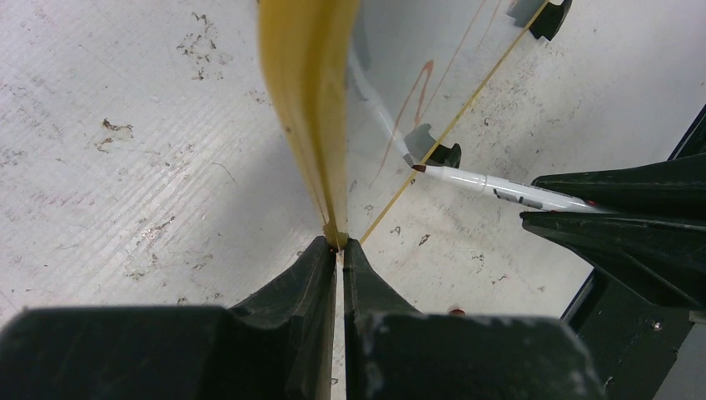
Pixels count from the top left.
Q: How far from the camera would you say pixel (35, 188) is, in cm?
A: ~18.7 centimeters
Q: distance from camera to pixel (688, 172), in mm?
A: ~144 millimeters
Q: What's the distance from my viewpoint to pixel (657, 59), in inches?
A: ~13.0 inches
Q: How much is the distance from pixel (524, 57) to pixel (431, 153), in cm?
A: ~11.7 centimeters
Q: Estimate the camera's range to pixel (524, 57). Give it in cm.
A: ~28.1 centimeters
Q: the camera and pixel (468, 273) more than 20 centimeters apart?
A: yes
